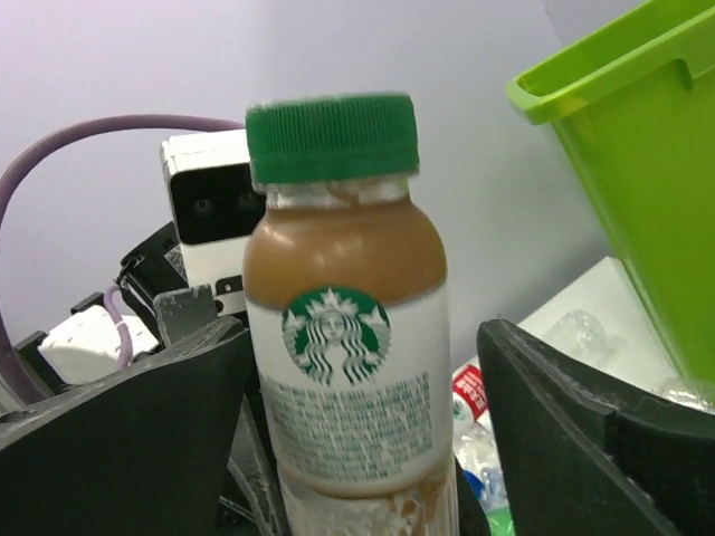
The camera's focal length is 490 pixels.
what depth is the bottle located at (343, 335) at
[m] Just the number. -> 0.101
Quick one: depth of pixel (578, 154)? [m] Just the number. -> 0.417
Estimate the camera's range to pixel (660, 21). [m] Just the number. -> 0.563
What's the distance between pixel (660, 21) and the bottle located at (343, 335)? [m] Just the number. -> 0.667
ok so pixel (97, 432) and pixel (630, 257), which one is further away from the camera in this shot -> pixel (630, 257)
